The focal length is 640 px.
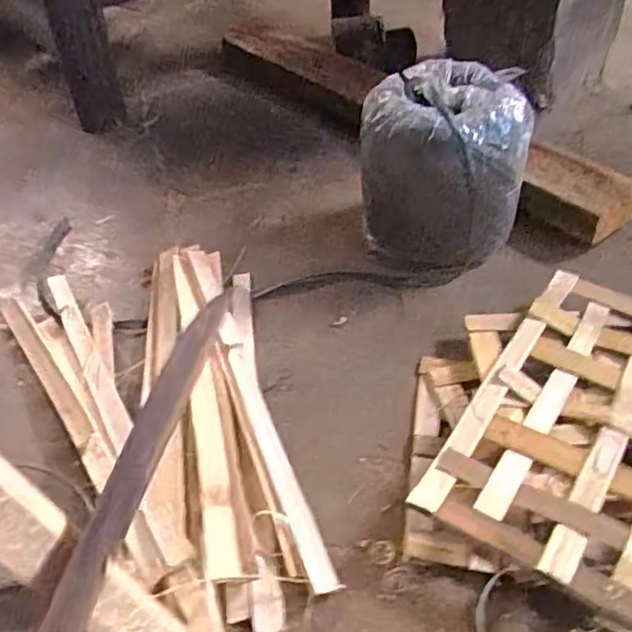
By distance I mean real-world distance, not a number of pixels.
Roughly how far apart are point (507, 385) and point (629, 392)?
0.348 ft

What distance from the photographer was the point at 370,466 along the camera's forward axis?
22.61 inches

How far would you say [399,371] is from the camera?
25.82 inches

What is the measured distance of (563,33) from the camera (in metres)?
0.955

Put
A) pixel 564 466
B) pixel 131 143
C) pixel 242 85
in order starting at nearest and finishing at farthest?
pixel 564 466
pixel 131 143
pixel 242 85

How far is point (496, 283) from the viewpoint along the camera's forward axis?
719mm

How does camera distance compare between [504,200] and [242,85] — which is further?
[242,85]

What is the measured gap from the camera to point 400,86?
0.705 metres

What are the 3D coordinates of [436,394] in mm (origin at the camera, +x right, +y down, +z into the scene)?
(116, 76, 623)

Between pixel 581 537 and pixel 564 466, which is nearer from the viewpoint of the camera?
pixel 581 537

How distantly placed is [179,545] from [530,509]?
26.6 centimetres

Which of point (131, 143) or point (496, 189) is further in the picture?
point (131, 143)

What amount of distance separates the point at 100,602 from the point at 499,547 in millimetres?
311

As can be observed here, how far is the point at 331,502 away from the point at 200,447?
0.402 ft

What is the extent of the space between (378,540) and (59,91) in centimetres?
105.8

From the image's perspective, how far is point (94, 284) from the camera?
2.558 ft

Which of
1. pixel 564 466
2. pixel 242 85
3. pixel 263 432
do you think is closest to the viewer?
pixel 564 466

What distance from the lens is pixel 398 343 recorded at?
0.681 meters

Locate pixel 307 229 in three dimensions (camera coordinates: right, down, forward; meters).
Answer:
(-0.011, -0.113, 0.834)

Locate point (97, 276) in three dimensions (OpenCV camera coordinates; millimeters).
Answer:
(-268, -48, 786)

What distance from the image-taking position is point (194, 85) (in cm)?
122.7

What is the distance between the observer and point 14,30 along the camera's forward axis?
1271 mm

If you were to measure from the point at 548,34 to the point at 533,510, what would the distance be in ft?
2.447
